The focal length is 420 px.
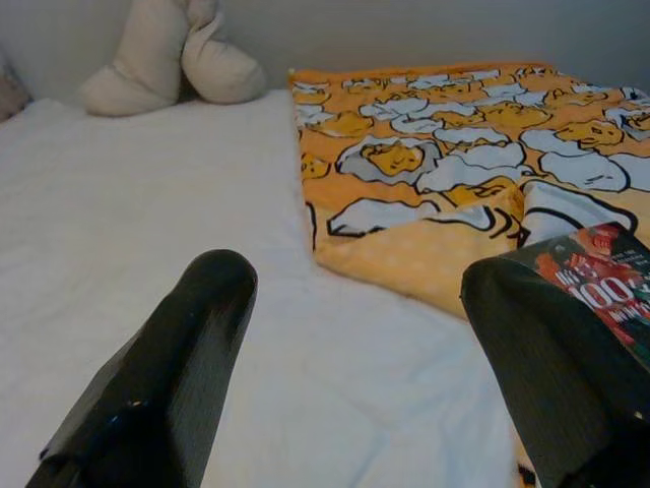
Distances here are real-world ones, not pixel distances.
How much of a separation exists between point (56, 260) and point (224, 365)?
1.640 feet

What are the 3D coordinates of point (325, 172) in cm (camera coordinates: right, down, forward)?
(-0.5, -11.1, 63.1)

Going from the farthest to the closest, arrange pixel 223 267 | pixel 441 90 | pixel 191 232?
pixel 441 90, pixel 191 232, pixel 223 267

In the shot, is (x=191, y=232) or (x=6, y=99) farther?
(x=6, y=99)

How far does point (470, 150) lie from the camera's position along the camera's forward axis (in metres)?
0.686

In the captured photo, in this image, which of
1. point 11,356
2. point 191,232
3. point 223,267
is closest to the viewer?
point 223,267

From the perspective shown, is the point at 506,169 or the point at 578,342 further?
the point at 506,169

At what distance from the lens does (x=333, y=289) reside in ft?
1.357

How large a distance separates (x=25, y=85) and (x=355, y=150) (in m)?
1.025

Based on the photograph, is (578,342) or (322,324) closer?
(578,342)

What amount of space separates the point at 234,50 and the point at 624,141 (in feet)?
2.861

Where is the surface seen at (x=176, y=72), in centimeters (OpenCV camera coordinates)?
(-38.5, -43.5, 103.6)

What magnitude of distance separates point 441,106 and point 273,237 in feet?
1.908

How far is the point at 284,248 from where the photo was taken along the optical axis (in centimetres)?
48.5

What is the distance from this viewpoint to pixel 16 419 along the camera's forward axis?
0.307m

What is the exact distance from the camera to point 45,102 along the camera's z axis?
3.682 ft

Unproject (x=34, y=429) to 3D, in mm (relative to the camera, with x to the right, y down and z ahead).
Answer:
(-215, 134, 301)

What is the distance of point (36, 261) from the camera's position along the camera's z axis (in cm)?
48.8

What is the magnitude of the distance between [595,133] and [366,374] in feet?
2.138

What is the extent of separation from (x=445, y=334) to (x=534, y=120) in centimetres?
62.0

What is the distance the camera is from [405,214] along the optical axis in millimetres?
510

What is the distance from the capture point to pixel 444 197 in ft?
1.740

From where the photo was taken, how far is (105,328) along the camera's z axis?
0.386 metres
